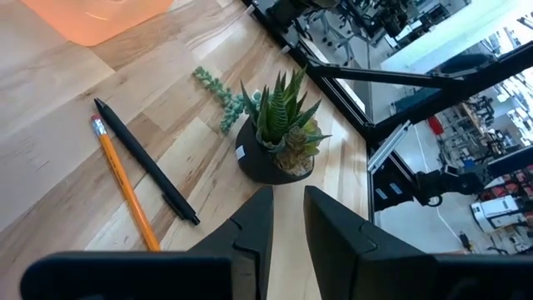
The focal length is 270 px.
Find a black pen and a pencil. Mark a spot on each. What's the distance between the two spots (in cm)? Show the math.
Black pen: at (172, 197), depth ≈ 25.2 cm
Pencil: at (139, 217), depth ≈ 22.5 cm
Gap in the image plane ≈ 2.2 cm
Depth gap = 25.2 − 22.5 = 2.7 cm
Total distance = √(gap in the image plane² + depth gap²) = √(2.2² + 2.7²) = 3.5 cm
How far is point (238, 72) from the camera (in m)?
0.438
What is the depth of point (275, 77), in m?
0.517
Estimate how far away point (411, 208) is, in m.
3.173
